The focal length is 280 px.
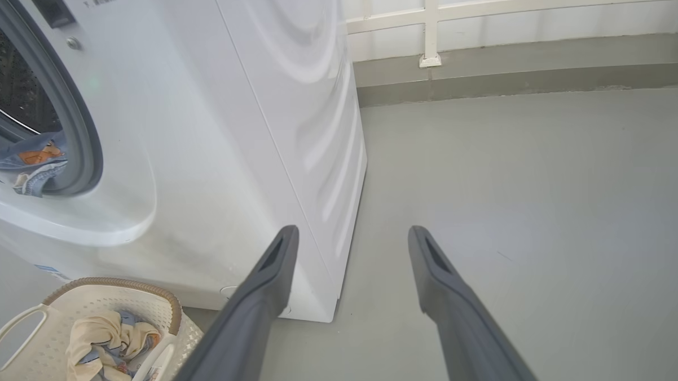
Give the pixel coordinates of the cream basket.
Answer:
(18,336)

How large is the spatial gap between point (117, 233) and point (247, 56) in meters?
0.310

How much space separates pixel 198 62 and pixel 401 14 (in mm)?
822

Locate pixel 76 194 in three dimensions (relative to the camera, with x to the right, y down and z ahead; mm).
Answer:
(-318, 5, 332)

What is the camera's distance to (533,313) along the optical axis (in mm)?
392

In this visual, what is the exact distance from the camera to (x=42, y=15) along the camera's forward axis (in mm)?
174

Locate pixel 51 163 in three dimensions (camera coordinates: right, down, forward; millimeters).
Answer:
(-354, -33, 333)

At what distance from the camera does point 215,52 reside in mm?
182

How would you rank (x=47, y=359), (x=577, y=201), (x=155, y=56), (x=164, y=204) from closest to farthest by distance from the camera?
(x=155, y=56), (x=164, y=204), (x=47, y=359), (x=577, y=201)

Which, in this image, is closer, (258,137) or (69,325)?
(258,137)

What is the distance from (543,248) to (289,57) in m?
0.493

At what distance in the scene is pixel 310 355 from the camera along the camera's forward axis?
0.420 metres

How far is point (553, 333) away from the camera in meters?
0.368

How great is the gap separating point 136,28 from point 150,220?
0.695ft

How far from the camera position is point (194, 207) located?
0.868 ft

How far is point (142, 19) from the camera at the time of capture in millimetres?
148

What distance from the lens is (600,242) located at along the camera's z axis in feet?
1.452

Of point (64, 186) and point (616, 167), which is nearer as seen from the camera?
point (64, 186)
